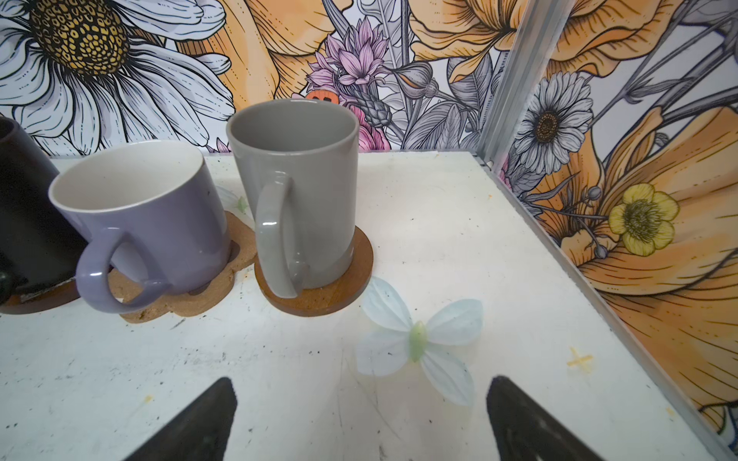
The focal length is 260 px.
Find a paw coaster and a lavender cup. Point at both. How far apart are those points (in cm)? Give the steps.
Paw coaster: pixel (191, 299), depth ≈ 21.2 cm
Lavender cup: pixel (152, 223), depth ≈ 16.2 cm
Difference across the image ≈ 5.5 cm
Depth difference = 21.2 - 16.2 = 5.0 cm
Straight-line distance = √(difference across the image² + depth difference²) = √(5.5² + 5.0²) = 7.4 cm
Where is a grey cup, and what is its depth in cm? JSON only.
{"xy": [295, 191], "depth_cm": 14.7}
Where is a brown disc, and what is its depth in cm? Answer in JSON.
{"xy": [343, 295], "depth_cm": 21.7}
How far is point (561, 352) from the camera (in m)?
0.202
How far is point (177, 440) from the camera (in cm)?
6.5
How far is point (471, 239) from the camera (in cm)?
28.4
